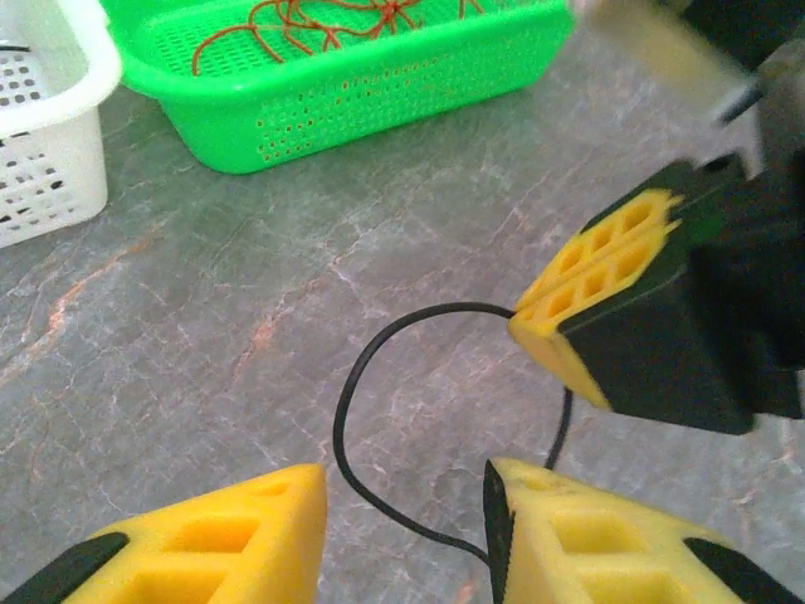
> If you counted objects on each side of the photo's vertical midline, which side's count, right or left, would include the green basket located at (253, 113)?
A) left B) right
A) left
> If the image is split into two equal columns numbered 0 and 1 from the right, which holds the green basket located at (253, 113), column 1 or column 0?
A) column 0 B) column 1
B) column 1
